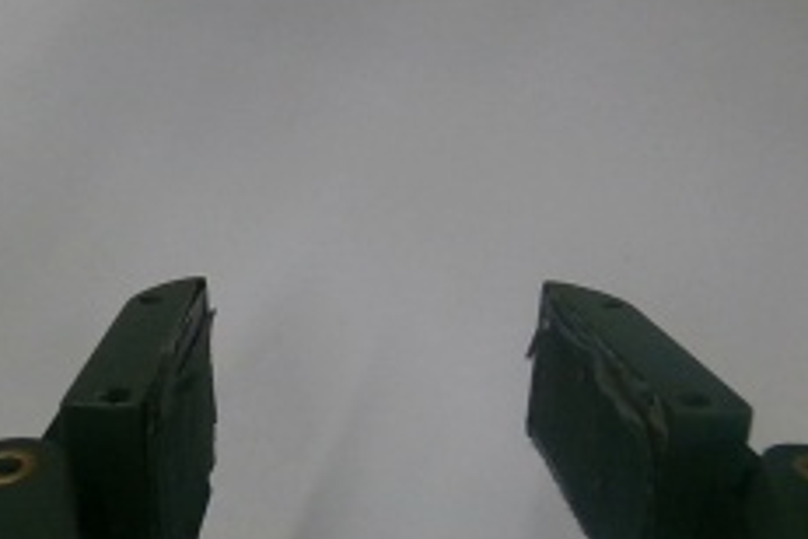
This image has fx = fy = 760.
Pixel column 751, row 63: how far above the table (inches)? roughly 0.0 inches
